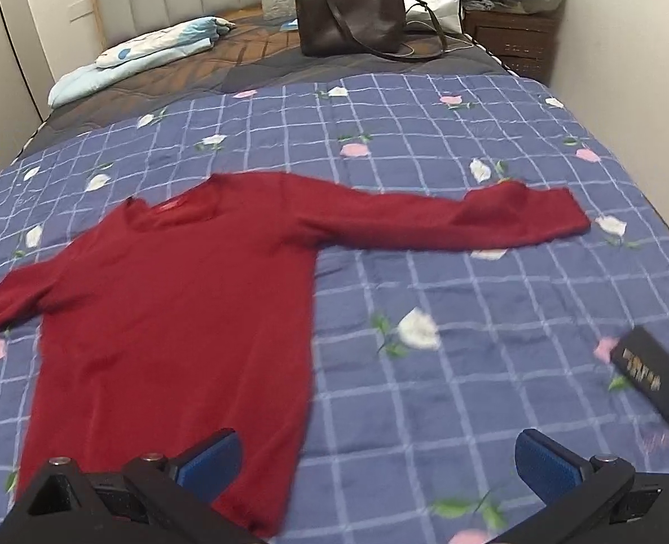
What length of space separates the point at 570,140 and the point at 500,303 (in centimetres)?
43.5

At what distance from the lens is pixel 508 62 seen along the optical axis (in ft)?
5.577

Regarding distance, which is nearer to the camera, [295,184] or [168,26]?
[295,184]

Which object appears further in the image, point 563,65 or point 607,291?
point 563,65

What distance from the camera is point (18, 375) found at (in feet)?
1.516

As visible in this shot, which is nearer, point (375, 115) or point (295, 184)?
point (295, 184)

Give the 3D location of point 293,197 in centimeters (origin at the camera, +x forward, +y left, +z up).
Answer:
(60.2, 6.0, 10.7)

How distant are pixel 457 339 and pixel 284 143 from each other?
0.459 m

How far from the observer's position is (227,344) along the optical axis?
1.480 ft

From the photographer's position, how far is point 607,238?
52.4 cm

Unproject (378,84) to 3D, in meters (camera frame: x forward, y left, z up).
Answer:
(0.841, -0.085, 0.405)

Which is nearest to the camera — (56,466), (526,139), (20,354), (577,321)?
(56,466)

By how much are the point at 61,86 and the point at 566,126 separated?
62.51 inches

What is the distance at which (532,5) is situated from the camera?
4.862ft

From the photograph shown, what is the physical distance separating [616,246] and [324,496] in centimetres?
51.3

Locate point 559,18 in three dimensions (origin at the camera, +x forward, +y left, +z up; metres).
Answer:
(1.584, -1.036, 1.299)

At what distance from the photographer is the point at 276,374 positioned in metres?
0.416

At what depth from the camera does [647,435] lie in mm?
331

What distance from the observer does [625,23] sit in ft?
3.800

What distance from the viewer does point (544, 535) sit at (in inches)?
2.05

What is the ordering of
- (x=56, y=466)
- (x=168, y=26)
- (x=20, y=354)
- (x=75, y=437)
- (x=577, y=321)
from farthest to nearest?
(x=168, y=26), (x=20, y=354), (x=577, y=321), (x=75, y=437), (x=56, y=466)

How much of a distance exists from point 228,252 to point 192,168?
242mm

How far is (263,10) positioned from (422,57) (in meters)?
0.821
